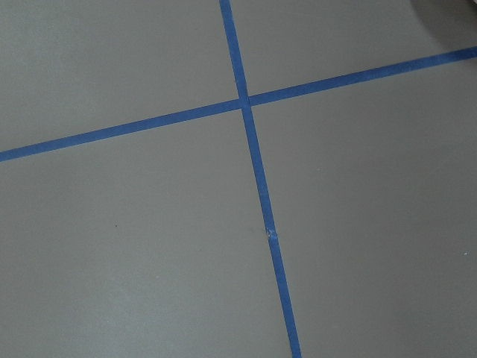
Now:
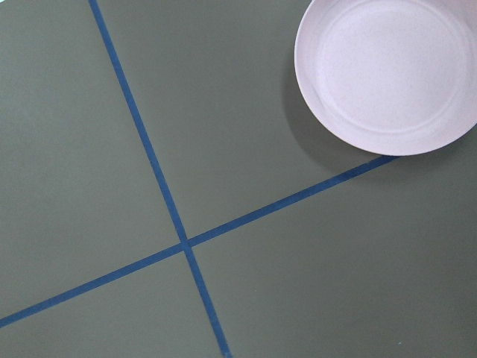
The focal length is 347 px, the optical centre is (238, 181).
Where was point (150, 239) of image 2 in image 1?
[204, 88]
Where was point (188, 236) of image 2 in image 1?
[250, 94]
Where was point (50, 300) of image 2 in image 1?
[74, 137]
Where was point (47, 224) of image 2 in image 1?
[79, 46]
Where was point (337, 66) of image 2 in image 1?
out of view
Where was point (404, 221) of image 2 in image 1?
out of view
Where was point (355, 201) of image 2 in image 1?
[461, 89]
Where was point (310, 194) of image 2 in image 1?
[409, 69]
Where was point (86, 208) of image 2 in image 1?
[129, 34]
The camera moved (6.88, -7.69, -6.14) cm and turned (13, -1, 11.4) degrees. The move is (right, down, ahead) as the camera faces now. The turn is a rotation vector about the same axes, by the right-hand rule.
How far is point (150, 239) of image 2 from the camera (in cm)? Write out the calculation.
In image 1: (204, 88)
Lens distortion: small
With the camera's turn undone = (204, 88) rotated by (-13, 1, -11.4) degrees = (202, 176)
Shift in y = 176 - 239 = -63 px
Pixels from centre = 176 - 181 = -5 px
Depth = (focal length × move down - pixels from centre × move ahead) / shift = (347 × (-7.69) - (-5) × (-6.14)) / (-63) = (-2668.43 - 30.7) / (-63) = -2699.13 / (-63) = 42.8 cm
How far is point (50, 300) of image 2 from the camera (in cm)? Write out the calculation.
In image 1: (74, 137)
Lens distortion: small
With the camera's turn undone = (74, 137) rotated by (-13, 1, -11.4) degrees = (83, 248)
Shift in y = 248 - 300 = -52 px
Pixels from centre = 248 - 181 = 67 px
Depth = (focal length × move down - pixels from centre × move ahead) / shift = (347 × (-7.69) - 67 × (-6.14)) / (-52) = (-2668.43 - (-411.38)) / (-52) = -2257.05 / (-52) = 43.4 cm
